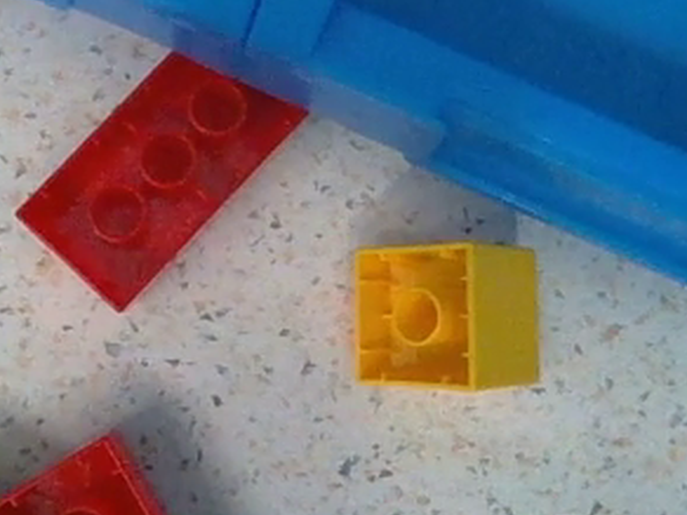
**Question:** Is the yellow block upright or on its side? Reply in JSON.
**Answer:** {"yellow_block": "on its side"}

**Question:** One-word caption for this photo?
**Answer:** Bricks

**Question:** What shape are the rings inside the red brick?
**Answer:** The rings inside the red brick are round.

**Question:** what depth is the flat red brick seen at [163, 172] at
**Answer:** About 20.0 cm.

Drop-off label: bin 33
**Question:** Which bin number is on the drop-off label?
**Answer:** The drop-off label says bin 33.

